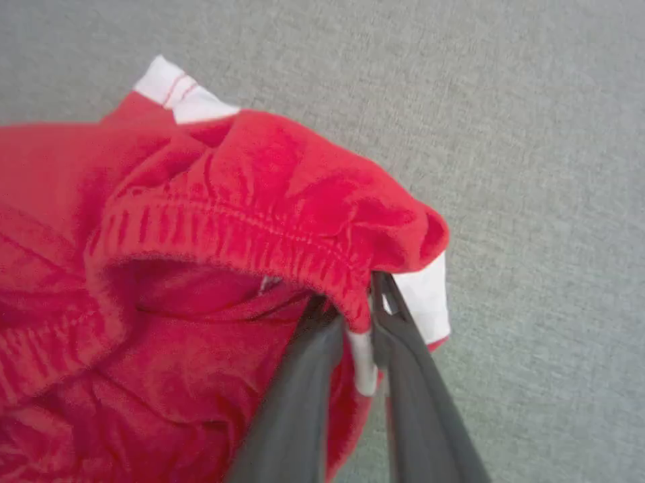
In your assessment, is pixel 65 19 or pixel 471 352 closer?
pixel 471 352

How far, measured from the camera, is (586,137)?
0.441ft

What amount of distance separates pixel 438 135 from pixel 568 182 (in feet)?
0.189

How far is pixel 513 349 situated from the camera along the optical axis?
11.5cm

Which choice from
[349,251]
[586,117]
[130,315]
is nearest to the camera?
[349,251]

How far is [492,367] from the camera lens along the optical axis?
11.4 cm

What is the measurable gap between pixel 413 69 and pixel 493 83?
0.036 metres

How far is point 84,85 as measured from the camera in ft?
0.439

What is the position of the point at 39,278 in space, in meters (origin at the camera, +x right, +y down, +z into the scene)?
(-0.096, 0.012, 0.116)

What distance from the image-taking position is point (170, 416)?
4.47 inches

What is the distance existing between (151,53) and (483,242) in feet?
0.501

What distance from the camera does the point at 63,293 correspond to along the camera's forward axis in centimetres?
11.7

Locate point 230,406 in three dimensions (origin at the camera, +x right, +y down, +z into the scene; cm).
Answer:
(-3.1, 5.6, 11.4)

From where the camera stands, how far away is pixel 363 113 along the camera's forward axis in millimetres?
133

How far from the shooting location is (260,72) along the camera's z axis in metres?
0.136

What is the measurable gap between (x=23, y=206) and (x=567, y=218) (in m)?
0.200

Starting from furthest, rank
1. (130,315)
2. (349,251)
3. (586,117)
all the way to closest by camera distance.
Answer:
(586,117) > (130,315) > (349,251)

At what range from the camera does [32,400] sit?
0.112 meters

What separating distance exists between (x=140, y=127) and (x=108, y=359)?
3.23 inches

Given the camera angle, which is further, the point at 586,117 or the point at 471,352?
the point at 586,117

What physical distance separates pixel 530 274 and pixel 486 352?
35 mm

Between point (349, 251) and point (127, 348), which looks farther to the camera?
point (127, 348)

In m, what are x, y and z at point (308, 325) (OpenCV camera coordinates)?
(-0.003, 0.020, 0.081)
